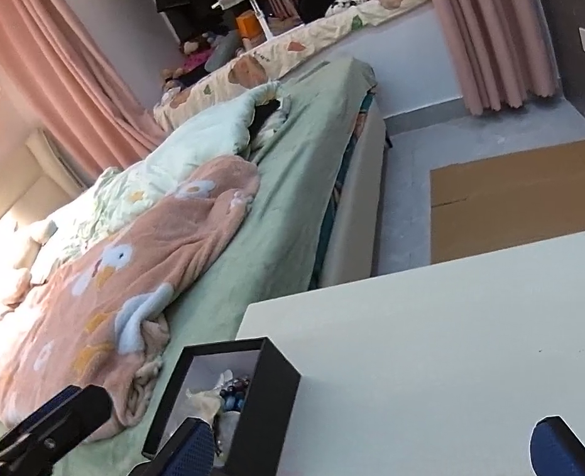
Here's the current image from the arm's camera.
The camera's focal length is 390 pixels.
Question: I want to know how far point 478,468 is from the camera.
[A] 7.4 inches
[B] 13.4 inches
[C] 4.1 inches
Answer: A

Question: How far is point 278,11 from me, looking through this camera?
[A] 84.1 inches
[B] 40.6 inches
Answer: A

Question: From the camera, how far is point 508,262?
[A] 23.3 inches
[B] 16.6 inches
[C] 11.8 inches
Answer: C

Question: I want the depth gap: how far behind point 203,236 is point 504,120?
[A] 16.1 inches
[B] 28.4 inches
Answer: B

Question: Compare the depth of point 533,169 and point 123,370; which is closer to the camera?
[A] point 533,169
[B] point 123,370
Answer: B

